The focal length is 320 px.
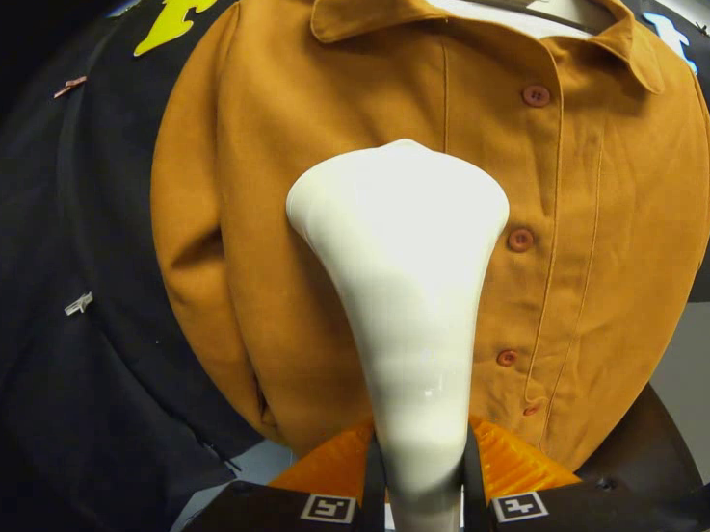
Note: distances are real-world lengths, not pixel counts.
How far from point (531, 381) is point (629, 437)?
172 millimetres

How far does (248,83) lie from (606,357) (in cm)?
32.1

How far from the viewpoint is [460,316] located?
10.4cm

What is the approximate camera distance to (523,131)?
0.419 feet

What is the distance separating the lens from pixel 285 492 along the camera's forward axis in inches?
2.61

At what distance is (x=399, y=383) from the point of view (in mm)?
100

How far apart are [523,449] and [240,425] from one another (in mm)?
1361

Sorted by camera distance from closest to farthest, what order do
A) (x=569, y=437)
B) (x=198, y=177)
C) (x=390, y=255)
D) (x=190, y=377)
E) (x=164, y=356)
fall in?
(x=390, y=255) < (x=198, y=177) < (x=569, y=437) < (x=164, y=356) < (x=190, y=377)

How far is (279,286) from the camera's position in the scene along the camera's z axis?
0.169m

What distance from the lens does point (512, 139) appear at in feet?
0.429

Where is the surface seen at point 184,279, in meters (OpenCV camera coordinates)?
(-0.108, 0.007, 0.176)

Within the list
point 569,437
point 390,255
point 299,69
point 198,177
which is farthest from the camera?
point 569,437

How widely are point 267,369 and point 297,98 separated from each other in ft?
0.593

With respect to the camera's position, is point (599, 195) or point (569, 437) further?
point (569, 437)

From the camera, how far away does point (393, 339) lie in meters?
0.103

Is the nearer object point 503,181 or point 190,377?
point 503,181

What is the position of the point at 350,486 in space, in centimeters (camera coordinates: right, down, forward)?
(-0.7, 7.9, 7.7)

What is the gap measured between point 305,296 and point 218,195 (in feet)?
0.267

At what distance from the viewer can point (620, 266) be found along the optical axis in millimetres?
154

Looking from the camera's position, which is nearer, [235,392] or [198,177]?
[198,177]

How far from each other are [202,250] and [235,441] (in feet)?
4.499

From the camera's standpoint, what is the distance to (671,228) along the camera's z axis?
0.441 ft

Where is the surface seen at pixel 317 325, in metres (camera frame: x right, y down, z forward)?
(-0.022, 0.039, 0.178)
